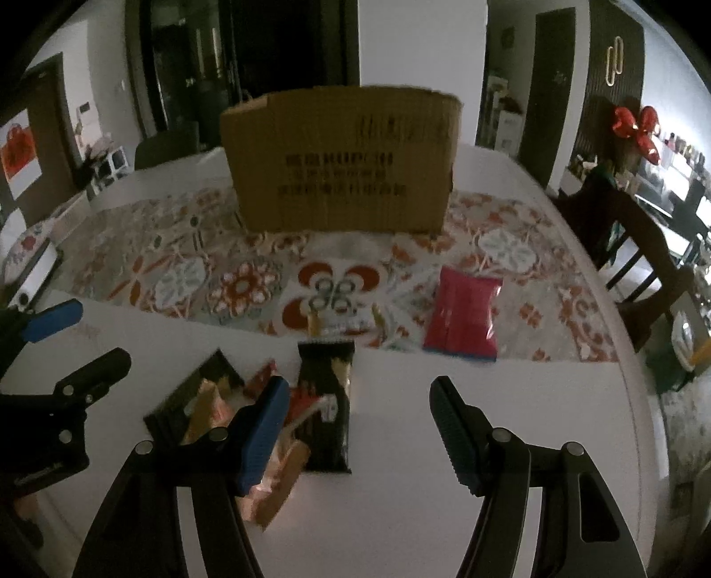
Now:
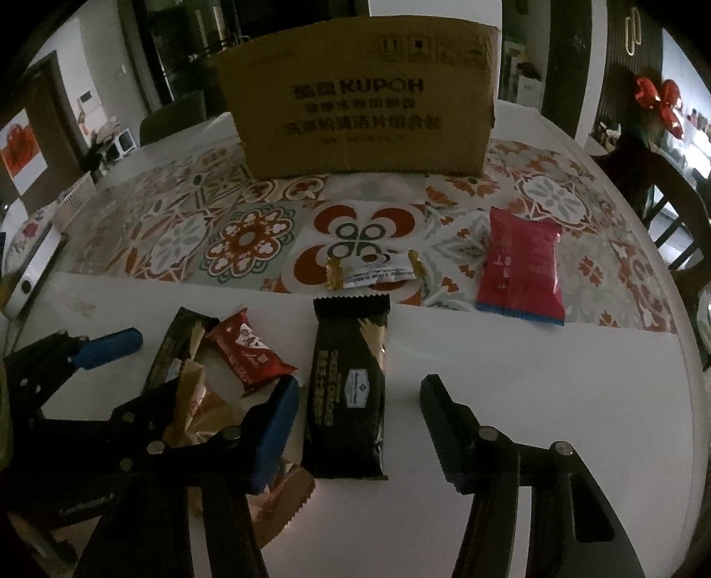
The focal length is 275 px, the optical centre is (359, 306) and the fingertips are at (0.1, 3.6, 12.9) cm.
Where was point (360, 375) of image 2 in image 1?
[331, 399]
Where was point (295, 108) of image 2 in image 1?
[286, 174]
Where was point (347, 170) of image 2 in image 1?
[327, 228]
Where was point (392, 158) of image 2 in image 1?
[364, 219]
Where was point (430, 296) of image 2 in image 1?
[387, 341]
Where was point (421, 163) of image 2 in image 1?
[389, 224]
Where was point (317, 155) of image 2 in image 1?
[302, 213]
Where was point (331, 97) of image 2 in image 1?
[316, 167]
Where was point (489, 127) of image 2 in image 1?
[448, 192]
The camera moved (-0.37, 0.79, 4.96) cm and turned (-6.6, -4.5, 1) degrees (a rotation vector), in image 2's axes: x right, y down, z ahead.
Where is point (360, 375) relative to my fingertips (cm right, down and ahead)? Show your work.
Same point in image 1: (331, 399)
Lens distortion: too large to triangulate
Depth: about 12.0 cm
Right of the camera = (x - centre x) * depth / focal length = (360 - 359) * 12.0 / 275 = 0.0 cm
Down from the camera = (y - centre y) * depth / focal length = (375 - 306) * 12.0 / 275 = 3.0 cm
From the fingertips = (right, down, depth) - fingertips = (0.0, 3.0, 12.0) - (0.1, 3.6, 12.9) = (-0.1, -0.6, -0.9) cm
Would the fingertips close on that exact spot? yes
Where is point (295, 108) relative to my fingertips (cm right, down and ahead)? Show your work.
Same point in image 1: (286, 174)
Lens distortion: too large to triangulate
Depth: about 18.0 cm
Right of the camera: about -5.3 cm
Down from the camera: about -16.4 cm
From the fingertips = (right, down, depth) - fingertips = (-5.3, -16.4, 18.0) - (0.1, 3.6, 12.9) = (-5.4, -20.0, 5.1) cm
Would the fingertips close on that exact spot? no
